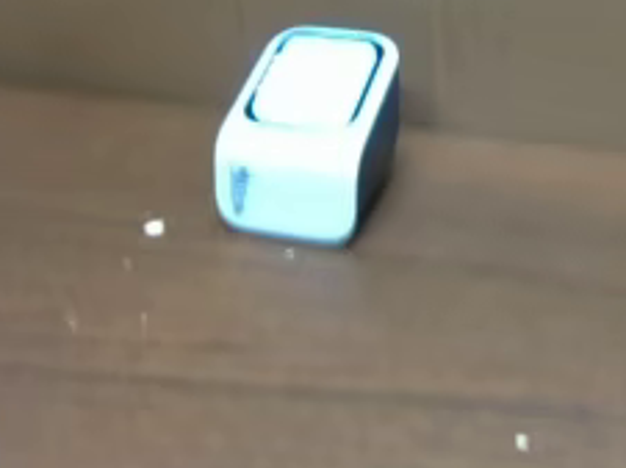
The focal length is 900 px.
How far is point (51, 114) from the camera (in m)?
0.701
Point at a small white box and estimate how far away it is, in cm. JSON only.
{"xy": [311, 123], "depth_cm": 52.7}
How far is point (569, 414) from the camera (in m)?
0.403
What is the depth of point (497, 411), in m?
0.406
